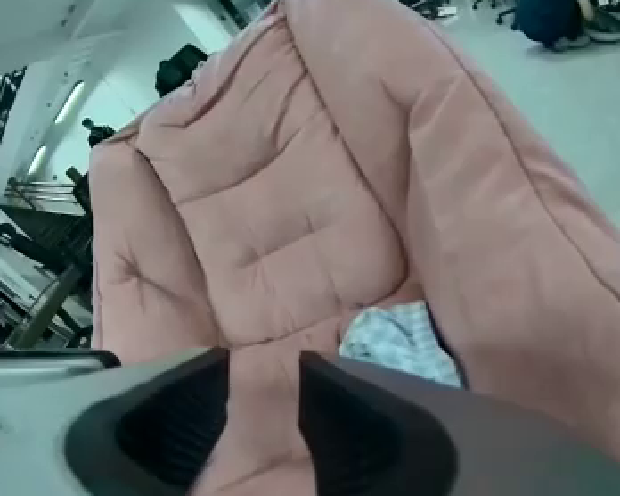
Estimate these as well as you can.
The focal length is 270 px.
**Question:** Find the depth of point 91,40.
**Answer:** 236.8 centimeters

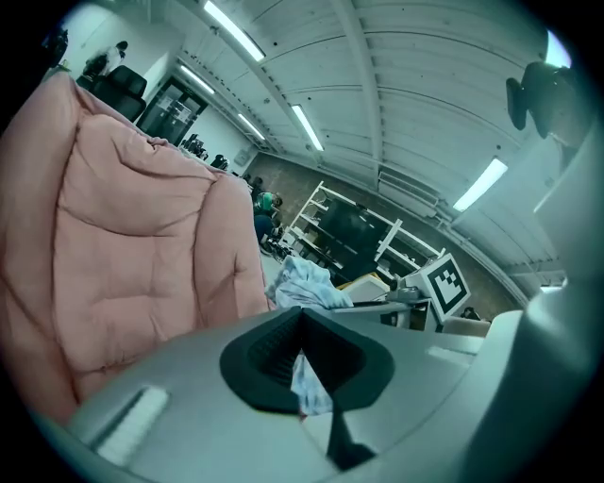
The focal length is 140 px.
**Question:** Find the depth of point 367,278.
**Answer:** 99.1 centimeters

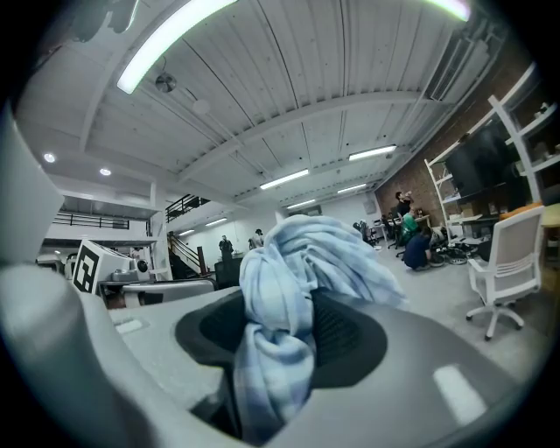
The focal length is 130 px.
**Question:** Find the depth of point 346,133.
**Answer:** 234.1 centimeters

